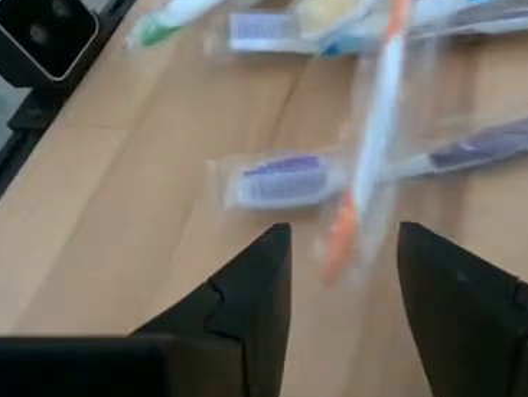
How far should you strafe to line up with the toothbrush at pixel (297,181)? 11 mm to the left.
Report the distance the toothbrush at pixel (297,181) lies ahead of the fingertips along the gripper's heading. About 52 mm.
